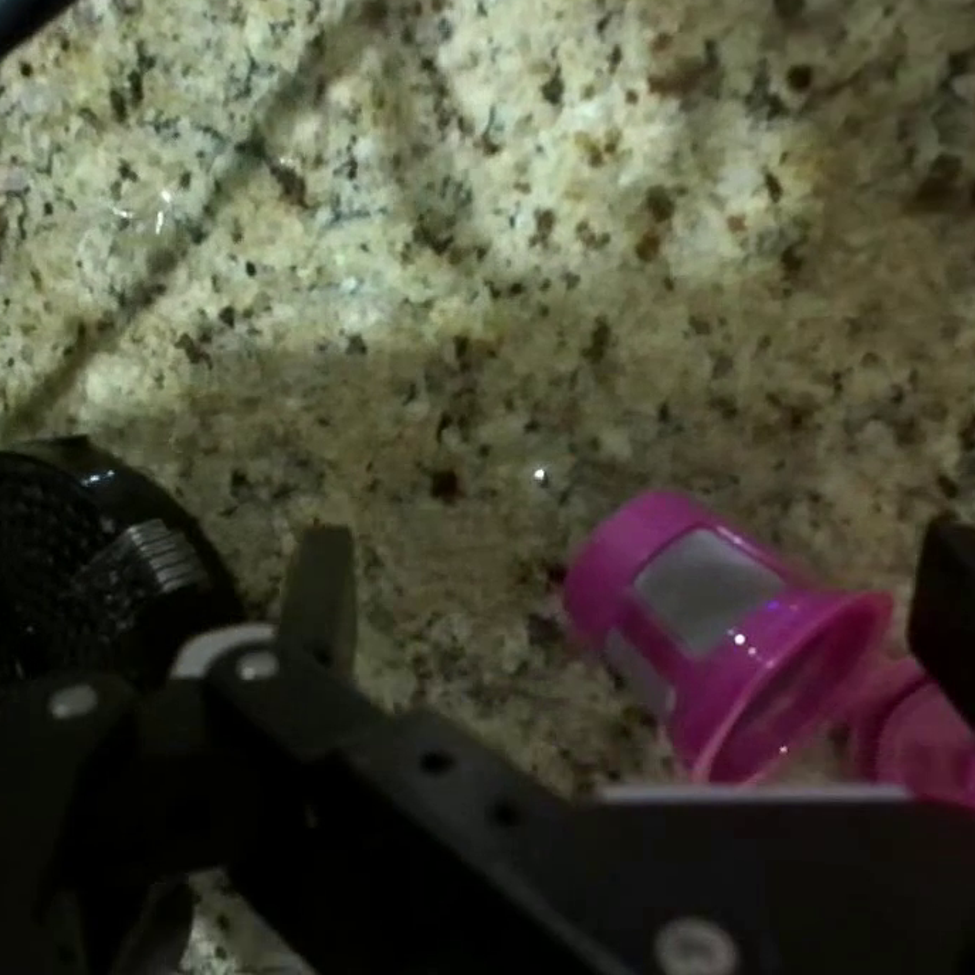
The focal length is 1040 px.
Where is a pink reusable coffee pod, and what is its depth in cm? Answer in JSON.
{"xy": [738, 646], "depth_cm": 17.5}
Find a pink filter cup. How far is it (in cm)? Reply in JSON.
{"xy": [914, 745], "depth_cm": 20.3}
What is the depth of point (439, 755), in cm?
9.3
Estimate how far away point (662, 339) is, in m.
0.219
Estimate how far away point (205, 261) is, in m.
0.277
